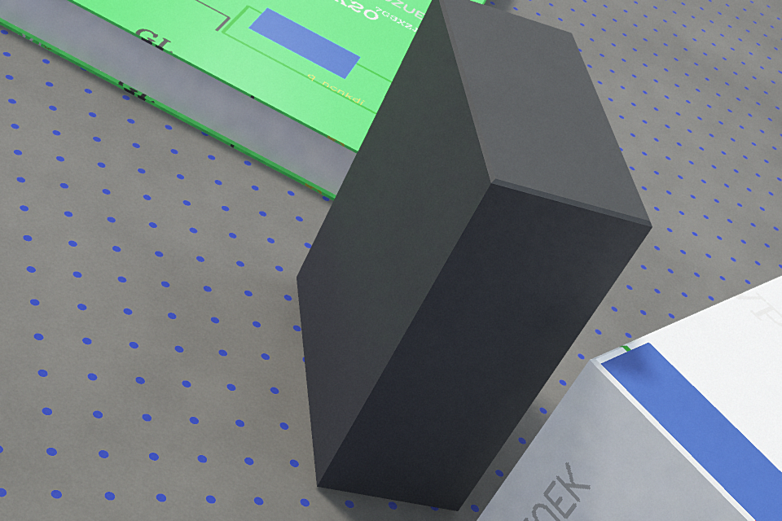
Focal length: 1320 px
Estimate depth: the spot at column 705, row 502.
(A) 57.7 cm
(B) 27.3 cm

(B)

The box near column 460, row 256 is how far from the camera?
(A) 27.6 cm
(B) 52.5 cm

(A)

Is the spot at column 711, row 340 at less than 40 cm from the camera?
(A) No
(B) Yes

(B)

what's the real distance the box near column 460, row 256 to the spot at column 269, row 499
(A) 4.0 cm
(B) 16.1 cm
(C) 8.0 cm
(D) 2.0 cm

(C)

